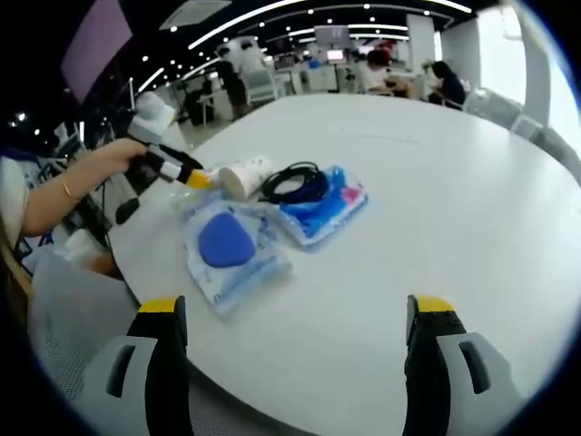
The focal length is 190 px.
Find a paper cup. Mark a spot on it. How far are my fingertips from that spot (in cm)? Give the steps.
Where the fingertips would meet: at (310, 293), depth: about 12.8 cm
Paper cup: at (241, 177), depth: about 29.7 cm
Ahead = object depth - fingertip depth = 29.7 - 12.8 = 16.9 cm
Right of the fingertips: about -9.7 cm
Down from the fingertips: about -11.4 cm
Distance = sqrt(ahead^2 + right^2 + down^2) = sqrt(16.9^2 + (-9.7)^2 + (-11.4)^2) = 22.6 cm
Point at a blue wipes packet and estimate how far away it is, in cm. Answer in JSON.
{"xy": [224, 285], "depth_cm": 20.3}
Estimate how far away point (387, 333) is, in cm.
14.5
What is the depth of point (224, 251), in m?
0.243
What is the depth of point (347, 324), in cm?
16.3
